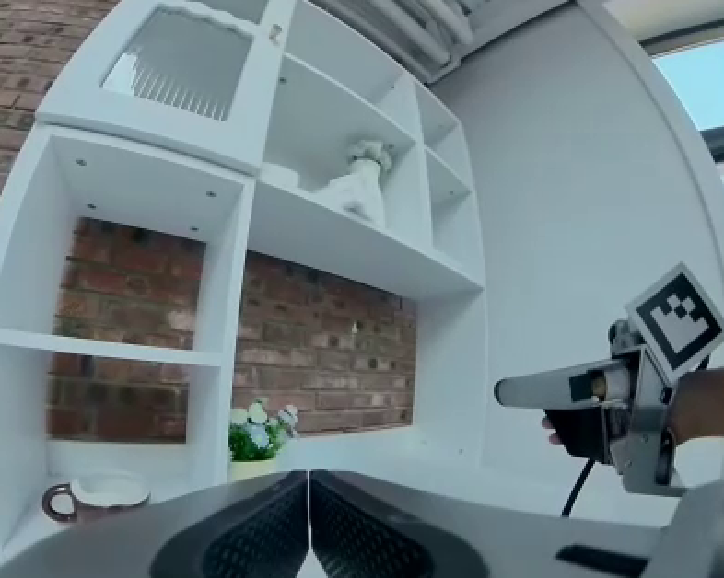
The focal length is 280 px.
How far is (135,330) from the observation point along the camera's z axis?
1.431 ft

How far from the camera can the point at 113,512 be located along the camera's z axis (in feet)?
0.527

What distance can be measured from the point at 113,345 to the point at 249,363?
1.350 feet

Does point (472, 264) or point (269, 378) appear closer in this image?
point (269, 378)

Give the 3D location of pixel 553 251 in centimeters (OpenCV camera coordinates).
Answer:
(71.7, -15.8, 99.0)

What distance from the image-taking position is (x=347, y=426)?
76.6 centimetres

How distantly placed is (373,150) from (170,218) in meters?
0.487

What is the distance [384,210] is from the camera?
28.85 inches

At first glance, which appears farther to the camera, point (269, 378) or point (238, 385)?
point (269, 378)

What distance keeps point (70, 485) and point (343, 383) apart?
68.8 centimetres

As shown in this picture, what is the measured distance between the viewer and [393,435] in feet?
2.480

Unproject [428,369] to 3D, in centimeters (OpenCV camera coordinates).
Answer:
(21.7, 25.0, 87.1)

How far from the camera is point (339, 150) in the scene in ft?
2.361

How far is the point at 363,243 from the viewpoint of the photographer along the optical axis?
22.31 inches

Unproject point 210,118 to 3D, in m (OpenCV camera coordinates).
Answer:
(-0.187, -0.235, 0.315)

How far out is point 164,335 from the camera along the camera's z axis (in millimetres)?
477

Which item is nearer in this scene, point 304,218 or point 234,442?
point 234,442

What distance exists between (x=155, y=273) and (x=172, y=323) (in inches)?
4.46

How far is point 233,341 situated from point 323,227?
281 millimetres

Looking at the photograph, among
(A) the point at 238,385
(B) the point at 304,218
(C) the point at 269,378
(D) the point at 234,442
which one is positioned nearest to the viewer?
(D) the point at 234,442

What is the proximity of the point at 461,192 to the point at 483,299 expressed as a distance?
347mm

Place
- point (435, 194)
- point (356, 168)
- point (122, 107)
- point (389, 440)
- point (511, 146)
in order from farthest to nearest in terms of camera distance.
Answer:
point (511, 146) → point (435, 194) → point (389, 440) → point (356, 168) → point (122, 107)

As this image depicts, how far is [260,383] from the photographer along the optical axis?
605 millimetres
